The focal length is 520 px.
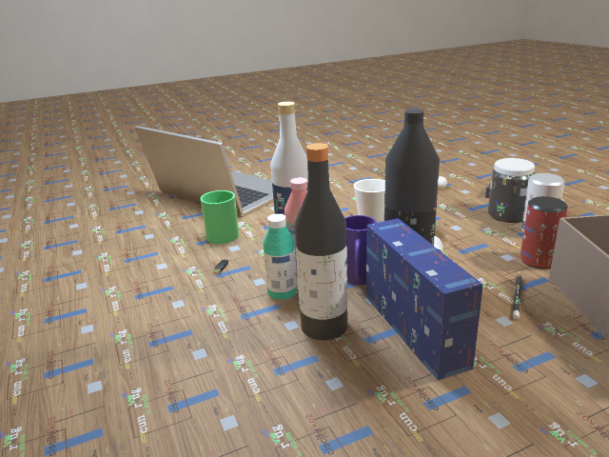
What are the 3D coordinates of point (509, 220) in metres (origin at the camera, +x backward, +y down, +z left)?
(-1.142, -0.018, -0.449)

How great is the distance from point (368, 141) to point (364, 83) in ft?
3.37

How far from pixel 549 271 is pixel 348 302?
0.38m

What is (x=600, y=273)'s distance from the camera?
784 mm

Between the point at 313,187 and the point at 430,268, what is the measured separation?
196mm

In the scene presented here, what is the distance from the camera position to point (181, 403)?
27.82 inches

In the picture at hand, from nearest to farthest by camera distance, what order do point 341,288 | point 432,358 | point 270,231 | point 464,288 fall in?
1. point 464,288
2. point 432,358
3. point 341,288
4. point 270,231

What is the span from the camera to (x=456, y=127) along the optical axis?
6.098ft

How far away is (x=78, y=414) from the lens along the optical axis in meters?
0.70

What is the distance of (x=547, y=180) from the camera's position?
1.04m

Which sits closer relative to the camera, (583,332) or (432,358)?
(432,358)

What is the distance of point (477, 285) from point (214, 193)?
2.142 feet

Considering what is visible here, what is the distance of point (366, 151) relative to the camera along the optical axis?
1.65 m

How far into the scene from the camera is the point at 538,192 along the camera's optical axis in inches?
40.92

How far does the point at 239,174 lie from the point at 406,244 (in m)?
0.80

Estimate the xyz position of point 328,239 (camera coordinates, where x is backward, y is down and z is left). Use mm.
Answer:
(-737, 15, -34)

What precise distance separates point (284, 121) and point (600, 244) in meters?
0.60

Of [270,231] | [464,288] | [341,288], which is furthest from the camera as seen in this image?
[270,231]

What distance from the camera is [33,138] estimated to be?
2004 mm

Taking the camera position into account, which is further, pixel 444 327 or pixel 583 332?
pixel 583 332

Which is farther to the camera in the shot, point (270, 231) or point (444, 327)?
point (270, 231)

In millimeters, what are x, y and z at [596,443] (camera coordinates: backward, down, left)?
(-615, 253, -344)

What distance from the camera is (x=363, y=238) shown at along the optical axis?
90.9 centimetres
